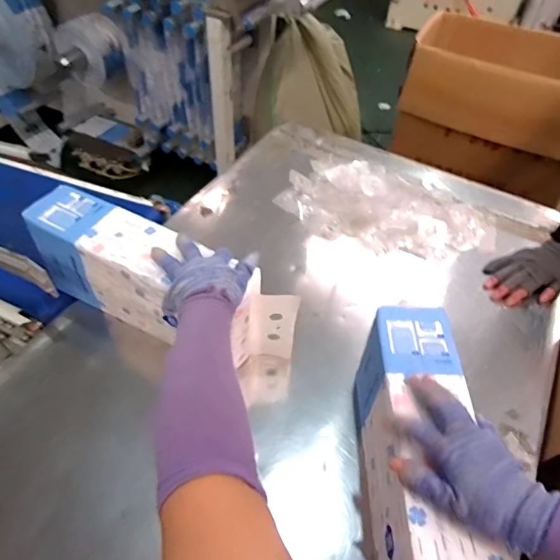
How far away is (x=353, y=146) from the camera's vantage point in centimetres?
104.5

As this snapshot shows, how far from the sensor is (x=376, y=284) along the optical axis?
80.8 centimetres

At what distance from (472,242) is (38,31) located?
1.93 metres

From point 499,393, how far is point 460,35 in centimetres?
116.0

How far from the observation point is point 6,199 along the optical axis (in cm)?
104.0

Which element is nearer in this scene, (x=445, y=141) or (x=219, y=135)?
(x=445, y=141)

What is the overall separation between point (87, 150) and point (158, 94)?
0.50 m

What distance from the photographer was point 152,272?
565 mm

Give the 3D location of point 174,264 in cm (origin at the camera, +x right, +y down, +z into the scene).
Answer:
(-13.4, -2.0, 55.8)

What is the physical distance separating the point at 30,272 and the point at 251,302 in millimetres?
310

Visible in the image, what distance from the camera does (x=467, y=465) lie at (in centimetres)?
39.2

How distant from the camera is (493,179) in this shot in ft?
4.26

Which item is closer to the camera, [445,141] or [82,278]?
[82,278]

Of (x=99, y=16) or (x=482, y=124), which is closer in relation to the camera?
(x=482, y=124)

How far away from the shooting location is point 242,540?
240 mm

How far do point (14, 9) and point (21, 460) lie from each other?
1879mm

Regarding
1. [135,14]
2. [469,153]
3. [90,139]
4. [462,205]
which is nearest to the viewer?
[462,205]

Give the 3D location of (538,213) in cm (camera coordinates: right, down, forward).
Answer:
(54.1, -13.9, 91.8)

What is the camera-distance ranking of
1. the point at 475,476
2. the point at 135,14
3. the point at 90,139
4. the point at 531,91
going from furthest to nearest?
the point at 90,139 > the point at 135,14 > the point at 531,91 > the point at 475,476

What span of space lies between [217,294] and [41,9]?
1.98 m

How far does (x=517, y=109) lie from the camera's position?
1.14 metres

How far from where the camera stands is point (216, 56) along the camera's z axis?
4.488ft

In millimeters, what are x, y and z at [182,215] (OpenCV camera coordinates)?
(-197, -129, 880)
